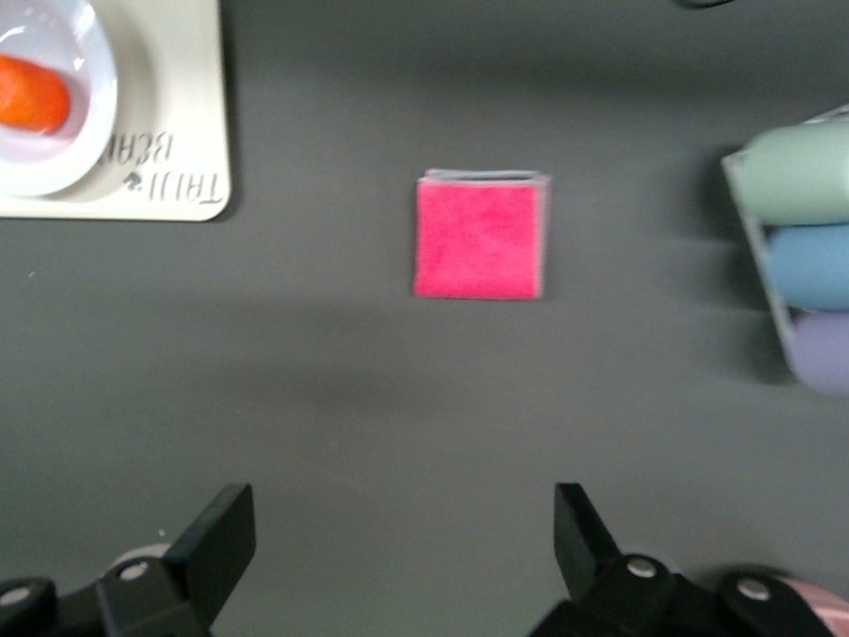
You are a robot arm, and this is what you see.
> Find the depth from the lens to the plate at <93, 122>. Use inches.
The camera is 19.4 in from the plate at <93, 122>.
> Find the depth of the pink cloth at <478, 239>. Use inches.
The camera is 19.3 in from the pink cloth at <478, 239>.
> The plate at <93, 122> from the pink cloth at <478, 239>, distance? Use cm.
approx 38.9 cm
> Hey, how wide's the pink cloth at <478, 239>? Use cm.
Approximately 12.3 cm.
